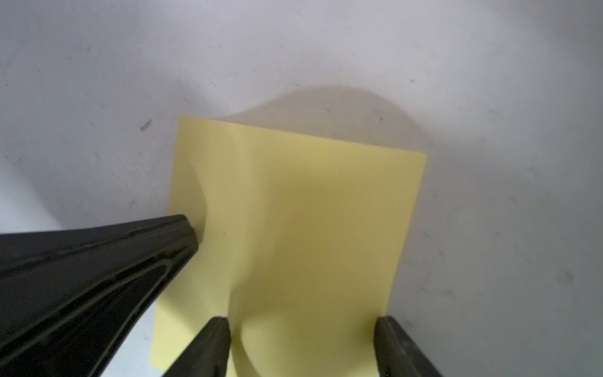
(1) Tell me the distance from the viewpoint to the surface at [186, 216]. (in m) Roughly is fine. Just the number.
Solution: 0.10
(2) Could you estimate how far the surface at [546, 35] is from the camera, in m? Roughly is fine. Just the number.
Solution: 0.07
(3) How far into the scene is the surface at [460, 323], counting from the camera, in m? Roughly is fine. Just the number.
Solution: 0.08
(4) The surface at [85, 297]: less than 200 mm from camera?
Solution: yes
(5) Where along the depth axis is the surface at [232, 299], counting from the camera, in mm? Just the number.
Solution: 101
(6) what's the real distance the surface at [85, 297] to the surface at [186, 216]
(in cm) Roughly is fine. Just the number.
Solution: 4
